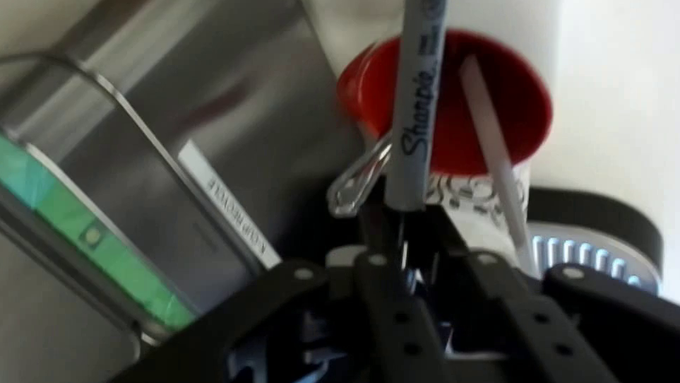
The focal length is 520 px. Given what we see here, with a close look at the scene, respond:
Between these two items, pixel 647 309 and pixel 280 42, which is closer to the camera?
pixel 647 309

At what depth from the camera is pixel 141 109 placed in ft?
0.805

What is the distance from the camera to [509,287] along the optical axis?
11.8 cm

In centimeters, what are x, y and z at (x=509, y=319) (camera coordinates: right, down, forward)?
(3.1, 2.4, 9.9)

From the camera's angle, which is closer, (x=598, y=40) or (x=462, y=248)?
(x=462, y=248)

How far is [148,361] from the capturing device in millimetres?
90

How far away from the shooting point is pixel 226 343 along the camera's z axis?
0.096 m

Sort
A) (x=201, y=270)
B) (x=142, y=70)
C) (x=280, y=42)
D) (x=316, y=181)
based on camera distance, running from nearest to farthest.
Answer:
(x=142, y=70)
(x=201, y=270)
(x=280, y=42)
(x=316, y=181)

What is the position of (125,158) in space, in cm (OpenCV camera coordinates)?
(-10.3, -1.6, 24.1)

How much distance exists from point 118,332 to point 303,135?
0.717ft

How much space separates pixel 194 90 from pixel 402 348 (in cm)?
21.8

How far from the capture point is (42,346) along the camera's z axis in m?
0.351

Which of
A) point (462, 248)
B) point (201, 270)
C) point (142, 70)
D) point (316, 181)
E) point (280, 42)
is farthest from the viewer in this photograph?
point (316, 181)

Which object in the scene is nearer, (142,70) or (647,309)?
(647,309)

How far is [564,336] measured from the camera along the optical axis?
3.75 inches

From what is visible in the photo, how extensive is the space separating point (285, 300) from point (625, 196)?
0.344 m

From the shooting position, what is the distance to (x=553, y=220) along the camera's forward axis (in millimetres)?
378

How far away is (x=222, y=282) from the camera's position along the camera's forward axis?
0.300 m

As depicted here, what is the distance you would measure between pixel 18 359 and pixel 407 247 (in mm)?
312

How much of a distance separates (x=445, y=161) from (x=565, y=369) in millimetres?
193

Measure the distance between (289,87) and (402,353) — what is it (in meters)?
0.276

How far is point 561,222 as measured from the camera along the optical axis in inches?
14.79

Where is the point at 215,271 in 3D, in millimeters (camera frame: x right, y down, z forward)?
(-72, 46, 295)
